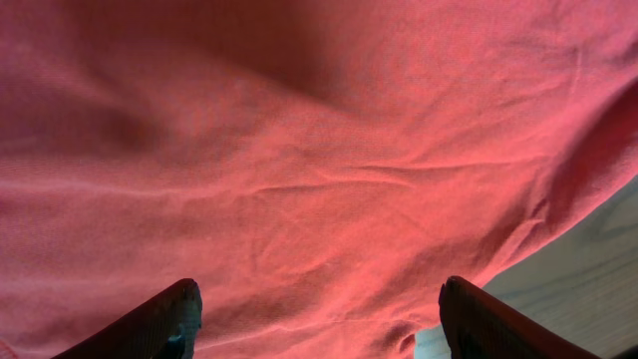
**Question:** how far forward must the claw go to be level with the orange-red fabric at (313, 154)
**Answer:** 0.074m

